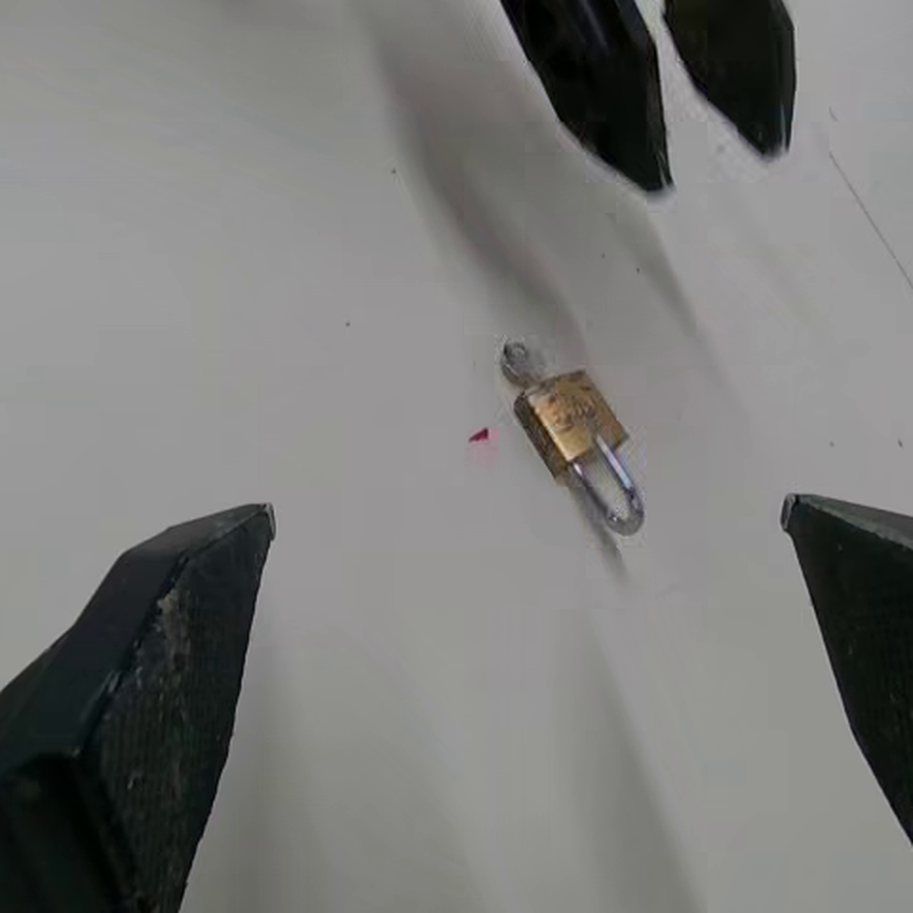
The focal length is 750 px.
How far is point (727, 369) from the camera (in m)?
0.247
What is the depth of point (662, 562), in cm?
19.8
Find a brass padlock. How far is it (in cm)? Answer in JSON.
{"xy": [571, 427], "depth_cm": 19.9}
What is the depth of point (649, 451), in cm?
21.5
